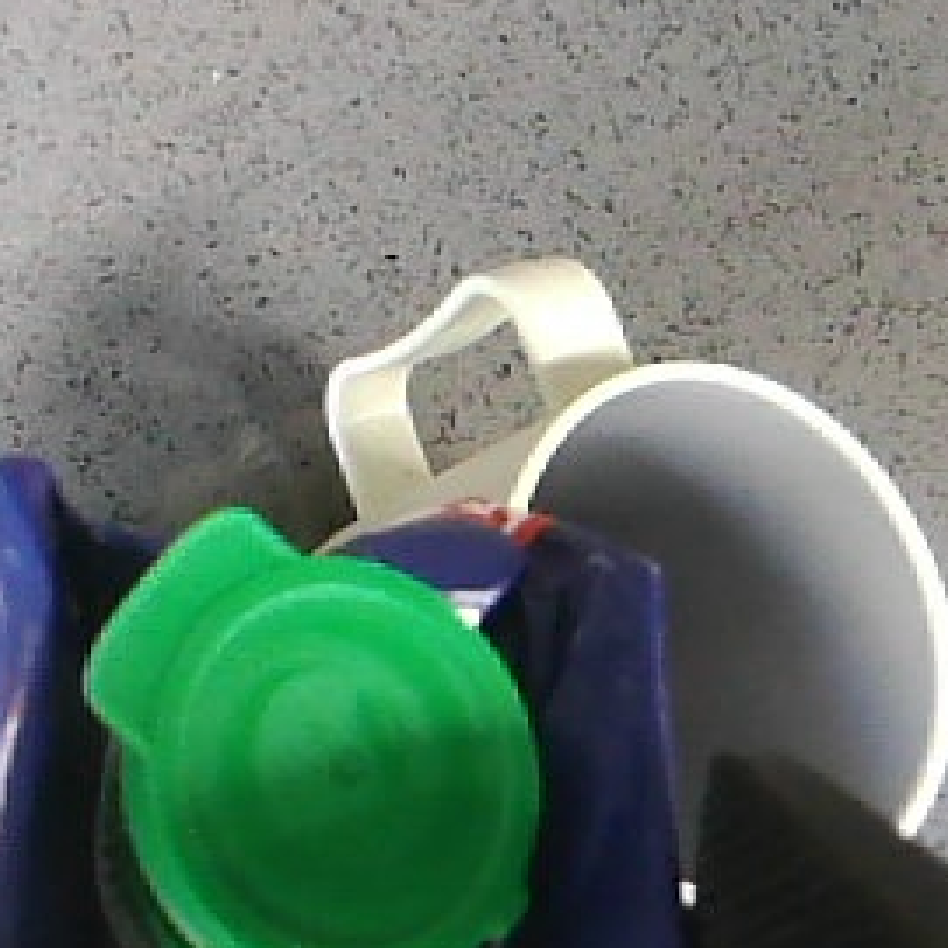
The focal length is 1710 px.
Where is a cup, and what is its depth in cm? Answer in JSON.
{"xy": [771, 592], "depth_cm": 29.3}
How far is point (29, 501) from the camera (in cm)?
11.1
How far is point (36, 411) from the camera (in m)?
0.335
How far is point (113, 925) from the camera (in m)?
0.101
